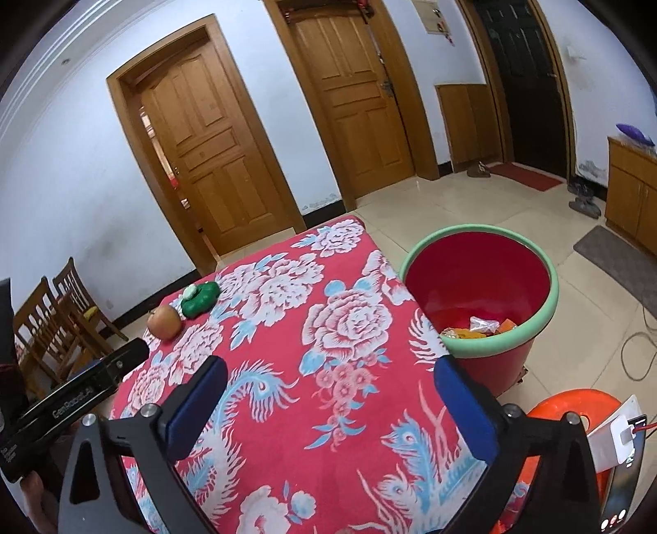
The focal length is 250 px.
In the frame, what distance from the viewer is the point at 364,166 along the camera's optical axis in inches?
82.35

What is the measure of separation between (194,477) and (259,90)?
1998mm

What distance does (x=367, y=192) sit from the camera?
222.8 cm

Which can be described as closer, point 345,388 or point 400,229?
point 345,388

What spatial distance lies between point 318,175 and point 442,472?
1.954 meters

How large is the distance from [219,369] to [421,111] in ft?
7.733

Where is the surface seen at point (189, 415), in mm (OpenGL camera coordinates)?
(-50, -46, -71)

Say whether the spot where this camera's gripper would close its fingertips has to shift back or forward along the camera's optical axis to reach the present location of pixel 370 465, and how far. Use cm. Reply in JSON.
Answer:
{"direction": "forward", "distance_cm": 3.5}

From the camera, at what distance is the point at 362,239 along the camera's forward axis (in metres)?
0.454

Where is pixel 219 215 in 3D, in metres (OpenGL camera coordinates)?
(-0.982, 0.623, -2.051)

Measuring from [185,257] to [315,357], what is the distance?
1992 mm

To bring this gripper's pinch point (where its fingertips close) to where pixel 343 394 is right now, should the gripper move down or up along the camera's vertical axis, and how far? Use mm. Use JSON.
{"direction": "down", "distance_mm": 70}

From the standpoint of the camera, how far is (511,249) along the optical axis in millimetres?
336

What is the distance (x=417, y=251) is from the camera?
39.4cm

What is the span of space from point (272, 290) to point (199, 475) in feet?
1.011

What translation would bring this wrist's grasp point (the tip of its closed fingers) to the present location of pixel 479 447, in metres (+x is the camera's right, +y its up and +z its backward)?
(0.049, -0.018, 0.069)

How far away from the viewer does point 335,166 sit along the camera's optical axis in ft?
5.950

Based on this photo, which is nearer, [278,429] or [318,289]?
[278,429]

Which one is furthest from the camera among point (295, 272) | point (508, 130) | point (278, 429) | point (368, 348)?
point (508, 130)

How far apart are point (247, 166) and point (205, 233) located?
753 millimetres

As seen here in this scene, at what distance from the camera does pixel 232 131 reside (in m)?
1.633

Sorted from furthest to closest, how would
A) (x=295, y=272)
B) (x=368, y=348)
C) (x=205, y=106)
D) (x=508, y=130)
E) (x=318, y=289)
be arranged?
1. (x=508, y=130)
2. (x=205, y=106)
3. (x=295, y=272)
4. (x=318, y=289)
5. (x=368, y=348)

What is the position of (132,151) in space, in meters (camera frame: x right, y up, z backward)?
(-1.479, 1.006, -1.251)

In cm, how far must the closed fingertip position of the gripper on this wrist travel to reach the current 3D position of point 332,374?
13.5

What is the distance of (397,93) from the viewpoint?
1.743 meters

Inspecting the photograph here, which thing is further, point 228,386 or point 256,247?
point 256,247

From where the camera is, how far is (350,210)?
6.658 ft
